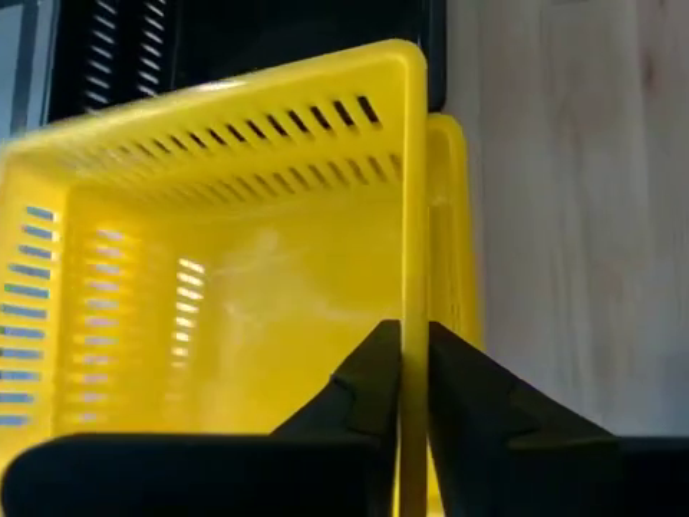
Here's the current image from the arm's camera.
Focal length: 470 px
Between the spot at pixel column 151, row 203 and the spot at pixel column 274, row 94, the more distant from the lens is the spot at pixel column 151, row 203.
